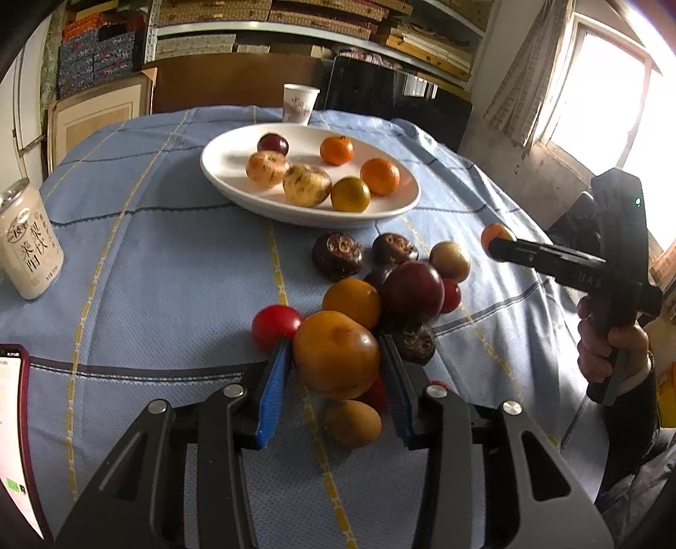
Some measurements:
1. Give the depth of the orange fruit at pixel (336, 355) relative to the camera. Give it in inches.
~4.1 in
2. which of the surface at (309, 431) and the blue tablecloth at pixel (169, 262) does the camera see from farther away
the blue tablecloth at pixel (169, 262)
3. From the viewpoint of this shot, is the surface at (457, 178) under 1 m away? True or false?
true
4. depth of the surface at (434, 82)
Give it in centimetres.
~115.0 cm
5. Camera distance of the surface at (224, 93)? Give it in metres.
~0.924 m
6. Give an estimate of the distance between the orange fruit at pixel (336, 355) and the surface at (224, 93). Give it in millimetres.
~1335 mm
